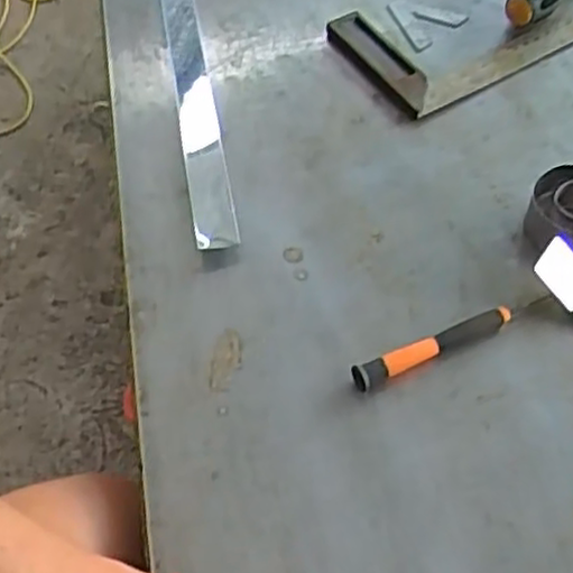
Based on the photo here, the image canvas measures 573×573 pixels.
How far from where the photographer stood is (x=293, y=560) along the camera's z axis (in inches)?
15.98

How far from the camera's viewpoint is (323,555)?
406 mm

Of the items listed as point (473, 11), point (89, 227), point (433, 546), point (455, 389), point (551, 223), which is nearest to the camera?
point (433, 546)

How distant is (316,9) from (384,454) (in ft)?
1.19

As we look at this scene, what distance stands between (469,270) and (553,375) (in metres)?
0.08

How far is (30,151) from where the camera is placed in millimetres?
1597

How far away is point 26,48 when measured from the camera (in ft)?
5.96

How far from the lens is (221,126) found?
1.860 feet

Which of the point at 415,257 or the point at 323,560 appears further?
the point at 415,257

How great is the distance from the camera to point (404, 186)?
1.751ft

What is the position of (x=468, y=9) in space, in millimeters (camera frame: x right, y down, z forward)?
(141, -215, 637)

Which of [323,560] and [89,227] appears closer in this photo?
[323,560]

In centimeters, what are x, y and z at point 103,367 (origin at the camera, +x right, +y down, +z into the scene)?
(-29.2, 12.9, 133.2)

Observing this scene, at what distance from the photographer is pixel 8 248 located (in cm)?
147.6

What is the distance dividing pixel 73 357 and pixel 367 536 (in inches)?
39.92

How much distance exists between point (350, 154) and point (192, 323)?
16.1 cm

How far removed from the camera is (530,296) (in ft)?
1.56

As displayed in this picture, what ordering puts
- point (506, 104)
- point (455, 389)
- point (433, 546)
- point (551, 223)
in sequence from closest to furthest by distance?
1. point (433, 546)
2. point (455, 389)
3. point (551, 223)
4. point (506, 104)

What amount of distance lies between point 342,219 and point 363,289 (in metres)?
0.05

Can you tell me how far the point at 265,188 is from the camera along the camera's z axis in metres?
0.53

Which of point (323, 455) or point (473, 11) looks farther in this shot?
point (473, 11)

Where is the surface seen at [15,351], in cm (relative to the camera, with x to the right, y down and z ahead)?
(-43.8, 10.5, 134.9)

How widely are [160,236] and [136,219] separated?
1.09 inches
